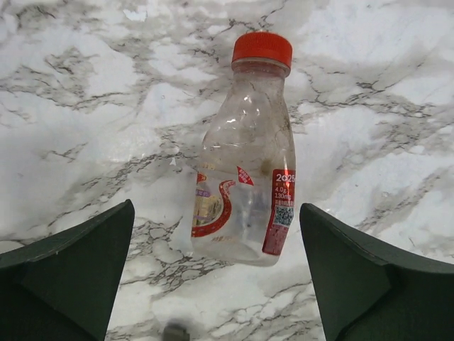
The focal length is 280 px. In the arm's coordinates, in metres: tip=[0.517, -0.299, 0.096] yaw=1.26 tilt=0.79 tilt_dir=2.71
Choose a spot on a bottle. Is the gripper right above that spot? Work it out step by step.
Bottle: at (245, 192)
Going straight down, the gripper lands at: (214, 203)
Error right in the image ≈ 0.018 m
Error up in the image ≈ 0.007 m
Image right, in the arm's axes = (cos(yaw), sin(yaw)) = (cos(1.26), sin(1.26)) = (0.306, 0.952)
Image up, in the arm's axes = (-sin(yaw), cos(yaw)) = (-0.952, 0.306)
Move = error right × image right + error up × image up = 0.018 × (0.306, 0.952) + 0.007 × (-0.952, 0.306) = (-0.001, 0.019) m
Target = tip + move = (0.517, -0.299) + (-0.001, 0.019) = (0.516, -0.280) m
Distance to move = √((-0.001)² + 0.019²) = 0.019 m
Lined up (within 0.02 m)? 0.019 < 0.02, so yes
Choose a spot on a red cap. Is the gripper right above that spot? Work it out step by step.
Red cap: at (268, 45)
Going straight down, the gripper lands at: (214, 203)
Error right in the image ≈ 0.034 m
Error up in the image ≈ 0.094 m
Image right, in the arm's axes = (cos(yaw), sin(yaw)) = (cos(1.26), sin(1.26)) = (0.306, 0.952)
Image up, in the arm's axes = (-sin(yaw), cos(yaw)) = (-0.952, 0.306)
Move = error right × image right + error up × image up = 0.034 × (0.306, 0.952) + 0.094 × (-0.952, 0.306) = (-0.079, 0.061) m
Target = tip + move = (0.517, -0.299) + (-0.079, 0.061) = (0.438, -0.238) m
Distance to move = √((-0.079)² + 0.061²) = 0.100 m
Lined up (within 0.02 m)? 0.100 ≥ 0.02, so no
